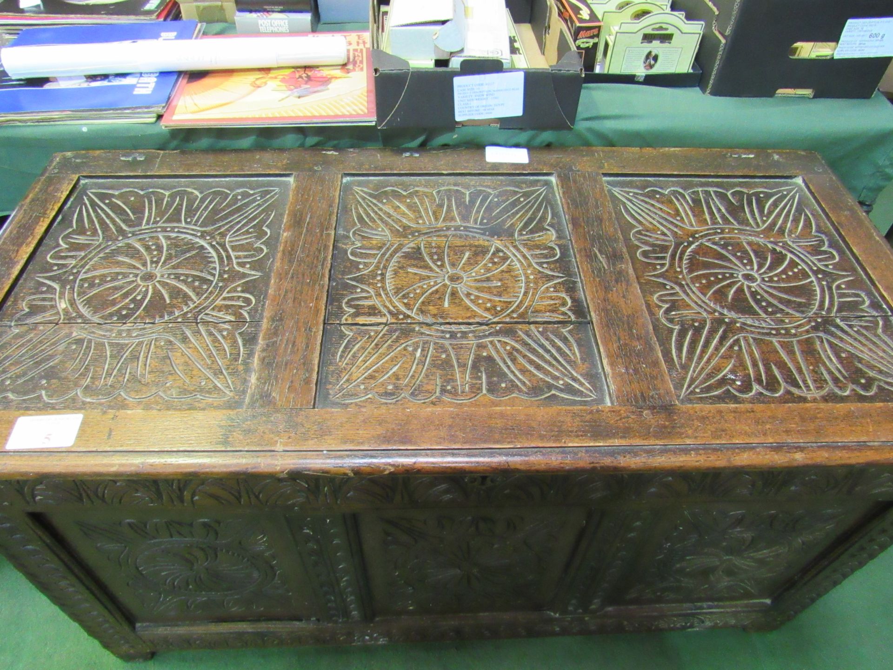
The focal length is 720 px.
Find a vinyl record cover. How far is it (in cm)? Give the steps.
Location: (279, 93)
Endpoints: (165, 111), (372, 84)
Span in pixels = √((372 − 165)² + (111 − 84)²) = 209 px
True span ≈ 31.2 cm
Distance = focal length × true span / span in pixels = 720 × 31.2 / 209 = 107.5 cm
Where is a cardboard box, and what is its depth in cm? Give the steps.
Location: (273, 22)
Endpoints: (236, 22), (312, 22)
Span in pixels = 312 − 236 = 76 px
True span ≈ 12.7 cm
Distance = focal length × true span / span in pixels = 720 × 12.7 / 76 = 120.3 cm
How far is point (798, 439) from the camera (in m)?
0.76
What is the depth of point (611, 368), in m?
0.82
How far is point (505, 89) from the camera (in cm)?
101.5
